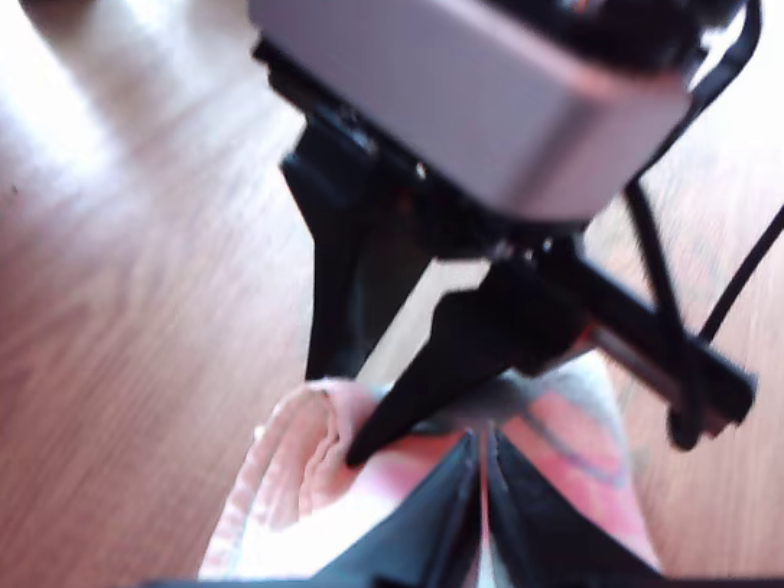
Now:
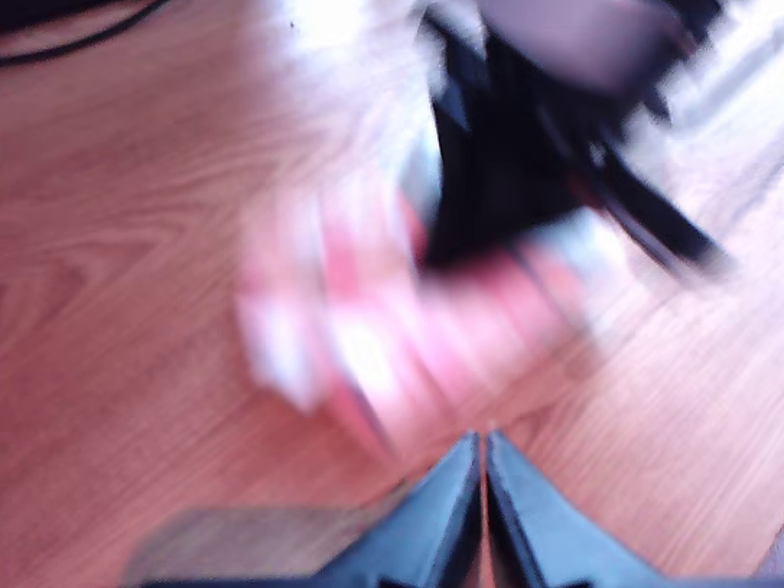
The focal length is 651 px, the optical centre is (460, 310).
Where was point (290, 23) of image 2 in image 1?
[13, 187]
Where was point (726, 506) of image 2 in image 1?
hidden
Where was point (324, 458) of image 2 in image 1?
out of view
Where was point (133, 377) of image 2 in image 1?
out of view
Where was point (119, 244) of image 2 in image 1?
out of view
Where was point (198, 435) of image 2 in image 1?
out of view
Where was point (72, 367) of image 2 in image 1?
out of view
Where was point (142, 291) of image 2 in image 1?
out of view
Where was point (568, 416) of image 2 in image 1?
hidden
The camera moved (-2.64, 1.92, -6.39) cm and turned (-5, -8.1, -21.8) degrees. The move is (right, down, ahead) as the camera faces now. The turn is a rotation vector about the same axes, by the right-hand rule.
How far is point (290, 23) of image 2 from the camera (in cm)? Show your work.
Match in image 1: (13, 187)
Lens distortion: small
Corrected for the turn = (13, 187) rotated by (5, 8.1, 21.8) degrees = (206, 5)
Parallax in x = 206 − 290 = -84 px
Pixels from centre = 206 − 460 = -254 px
Depth = (focal length × move right − pixels from centre × move ahead) / parallax = (651 × (-2.64) − (-254) × (-6.39)) / (-84) = (-1718.64 − 1623.06) / (-84) = -3341.7 / (-84) = 39.8 cm
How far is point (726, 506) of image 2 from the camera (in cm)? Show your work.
Match in image 1: hidden, so can't triangulate
Estimated depth ≈ 25.7 cm
